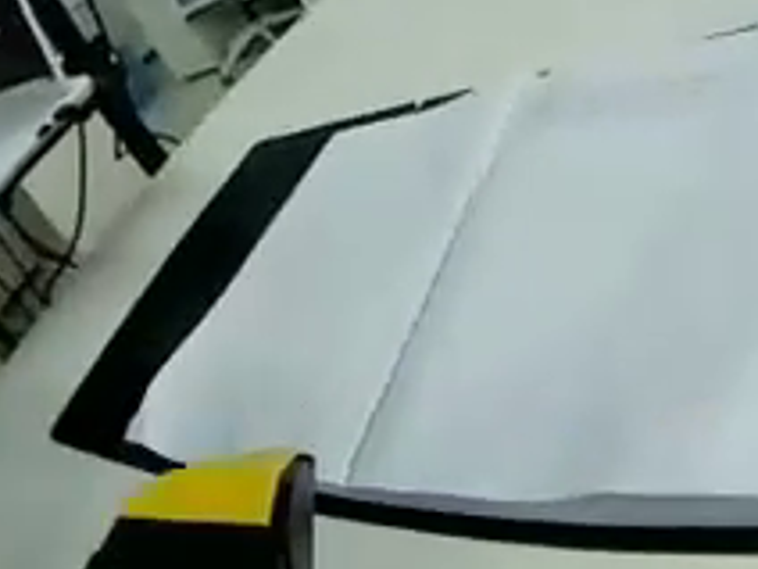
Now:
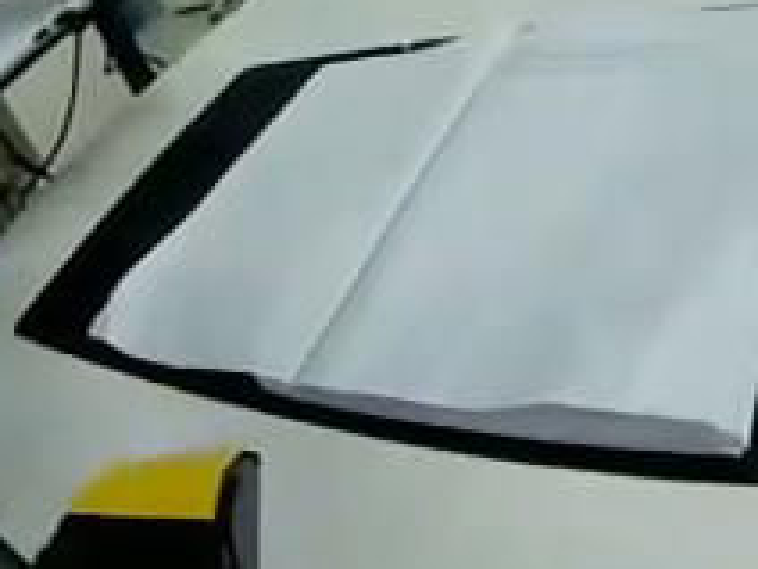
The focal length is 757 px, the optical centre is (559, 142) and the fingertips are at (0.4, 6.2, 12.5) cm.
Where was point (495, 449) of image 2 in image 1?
[556, 536]
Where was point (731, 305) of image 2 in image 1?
out of view
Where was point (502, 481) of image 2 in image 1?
out of view
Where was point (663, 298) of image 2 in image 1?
[724, 359]
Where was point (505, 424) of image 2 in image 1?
[567, 512]
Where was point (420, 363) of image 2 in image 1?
[473, 452]
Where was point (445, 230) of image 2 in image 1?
[486, 304]
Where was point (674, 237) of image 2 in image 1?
[728, 290]
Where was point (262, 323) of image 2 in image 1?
[305, 420]
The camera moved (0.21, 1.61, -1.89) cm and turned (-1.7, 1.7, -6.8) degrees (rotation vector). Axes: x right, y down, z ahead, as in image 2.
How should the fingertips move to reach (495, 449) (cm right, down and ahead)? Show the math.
In image 1: (556, 536)
Lens distortion: too large to triangulate
Depth by eye ≈ 25.7 cm
Right of the camera ≈ -2.3 cm
Down from the camera ≈ 11.1 cm
From the fingertips = (right, down, depth) − fingertips = (-2.3, 11.1, 25.7) − (0.4, 6.2, 12.5) = (-2.7, 4.9, 13.2) cm
Between the fingers? no
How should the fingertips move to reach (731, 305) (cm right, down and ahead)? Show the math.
In image 1: out of view, so can't triangulate
Depth by eye ≈ 26.6 cm
Right of the camera ≈ 6.3 cm
Down from the camera ≈ 6.0 cm
From the fingertips = (right, down, depth) − fingertips = (6.3, 6.0, 26.6) − (0.4, 6.2, 12.5) = (5.9, -0.2, 14.1) cm
Between the fingers? no
